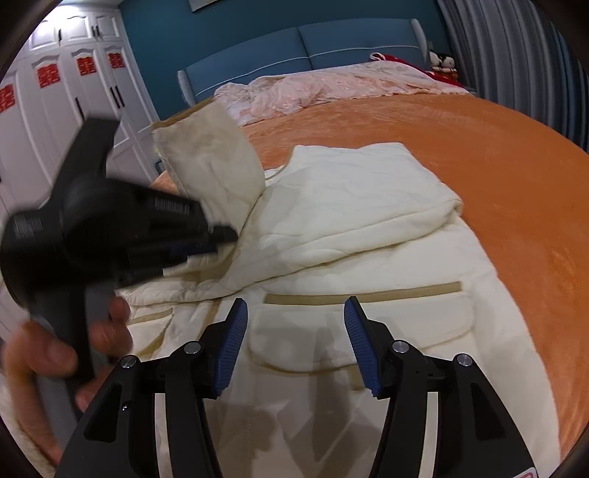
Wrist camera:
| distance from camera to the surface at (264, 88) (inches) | 43.5 |
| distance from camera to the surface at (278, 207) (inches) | 9.9 |
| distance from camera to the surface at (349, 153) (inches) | 12.9 |
